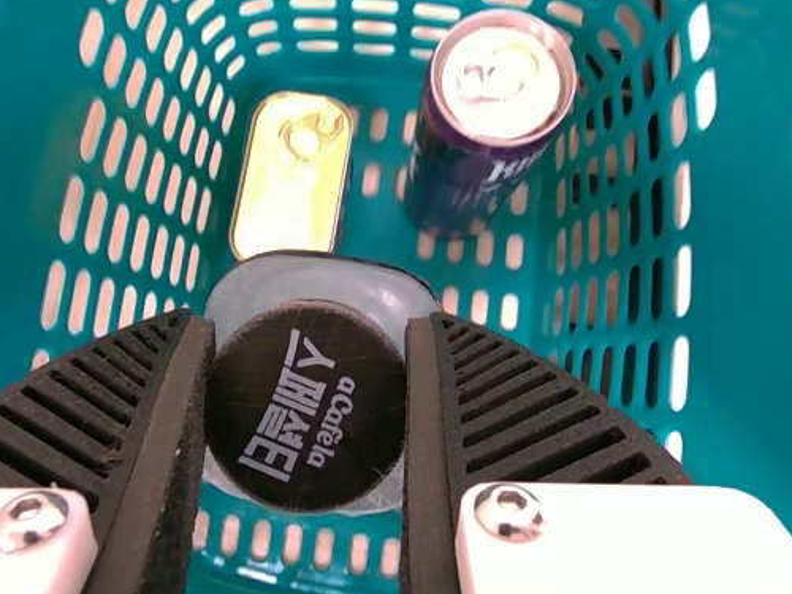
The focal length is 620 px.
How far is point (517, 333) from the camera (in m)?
0.365
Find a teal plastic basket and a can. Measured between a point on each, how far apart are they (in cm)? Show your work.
Teal plastic basket: at (661, 255), depth ≈ 24.1 cm
Can: at (502, 75), depth ≈ 23.3 cm
Gap in the image plane ≈ 9.3 cm
Depth gap = 24.1 − 23.3 = 0.8 cm
Distance = √(gap in the image plane² + depth gap²) = √(9.3² + 0.8²) = 9.3 cm
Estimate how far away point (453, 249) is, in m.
0.375
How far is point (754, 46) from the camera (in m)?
0.198
